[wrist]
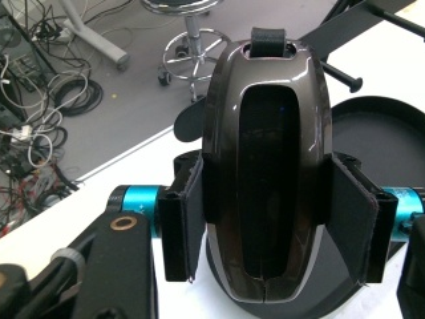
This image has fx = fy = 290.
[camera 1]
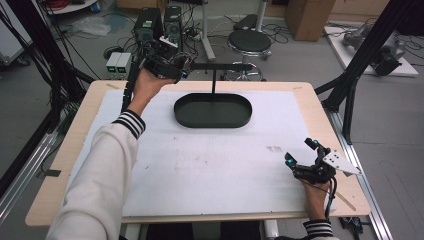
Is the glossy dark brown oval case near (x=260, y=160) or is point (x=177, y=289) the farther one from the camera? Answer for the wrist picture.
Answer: Point (x=177, y=289)
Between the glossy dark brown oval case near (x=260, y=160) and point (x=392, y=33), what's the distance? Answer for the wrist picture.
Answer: 486 millimetres
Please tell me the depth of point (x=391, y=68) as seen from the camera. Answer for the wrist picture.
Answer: 390 millimetres
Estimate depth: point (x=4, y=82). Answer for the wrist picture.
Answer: 1255 millimetres
